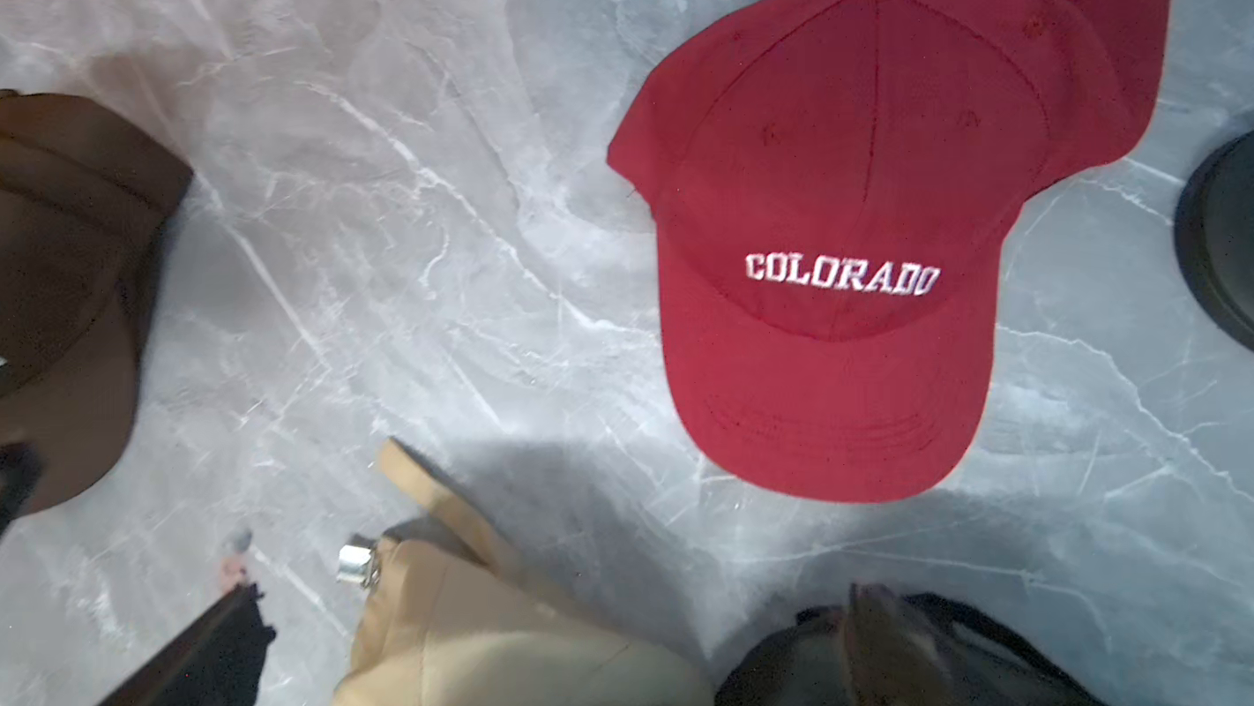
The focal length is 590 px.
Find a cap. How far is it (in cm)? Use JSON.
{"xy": [839, 145], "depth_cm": 22.9}
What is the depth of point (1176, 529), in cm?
26.7
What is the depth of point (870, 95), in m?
0.226
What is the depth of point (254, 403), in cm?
40.1
